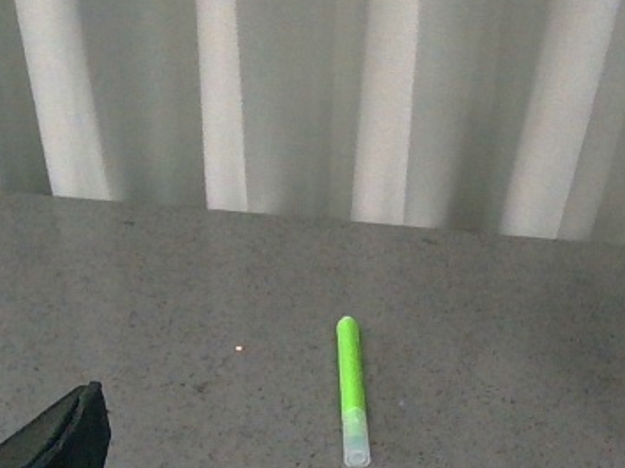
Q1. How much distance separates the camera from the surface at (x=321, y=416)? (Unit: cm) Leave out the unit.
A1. 44.8

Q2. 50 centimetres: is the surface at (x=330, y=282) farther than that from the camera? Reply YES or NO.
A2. YES

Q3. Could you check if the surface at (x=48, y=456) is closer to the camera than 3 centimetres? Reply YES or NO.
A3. NO

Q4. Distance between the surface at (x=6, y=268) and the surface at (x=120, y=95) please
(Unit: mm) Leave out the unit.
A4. 194

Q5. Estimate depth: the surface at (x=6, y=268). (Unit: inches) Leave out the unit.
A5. 23.2

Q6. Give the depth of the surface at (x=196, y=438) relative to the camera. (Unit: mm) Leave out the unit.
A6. 427

